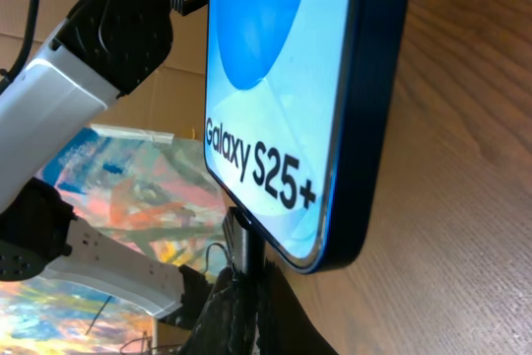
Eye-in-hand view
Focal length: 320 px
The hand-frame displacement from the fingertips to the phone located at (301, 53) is 0.010 m right, 0.068 m up and 0.016 m back.
